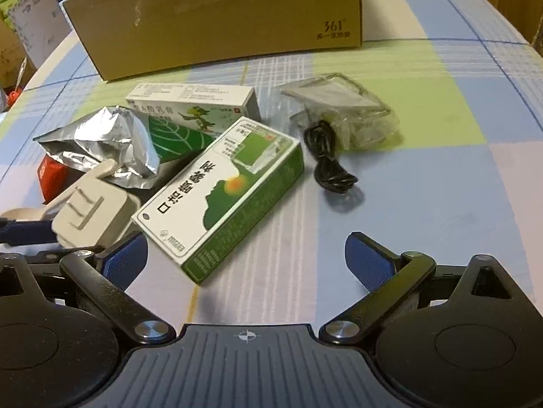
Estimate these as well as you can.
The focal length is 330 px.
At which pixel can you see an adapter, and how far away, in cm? x=90, y=209, 21.5 centimeters
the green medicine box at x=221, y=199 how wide About 6.1 centimeters.
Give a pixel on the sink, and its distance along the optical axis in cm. Sink not visible.
